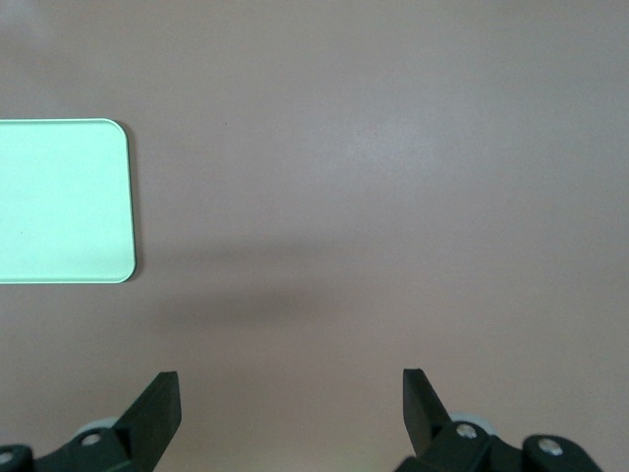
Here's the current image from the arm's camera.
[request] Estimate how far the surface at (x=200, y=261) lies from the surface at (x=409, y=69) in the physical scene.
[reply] Taking depth into account, the surface at (x=409, y=69) and the surface at (x=200, y=261) are 45.2 cm apart.
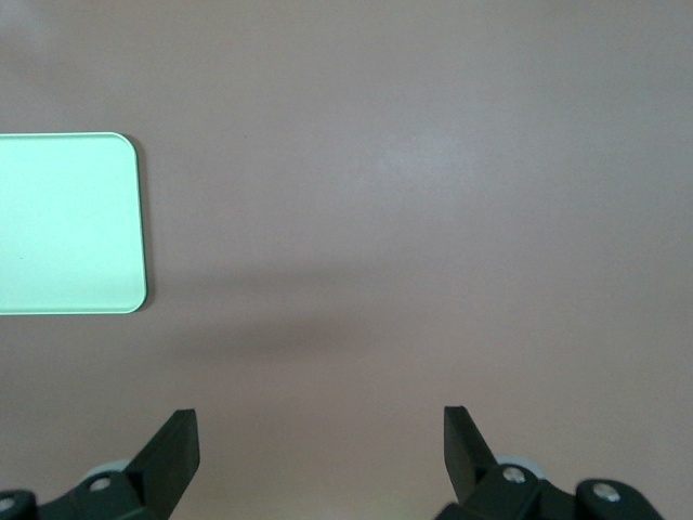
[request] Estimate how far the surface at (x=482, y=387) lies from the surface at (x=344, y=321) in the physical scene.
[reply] Taking depth into account, the surface at (x=344, y=321) and the surface at (x=482, y=387) are 23.4 cm apart.
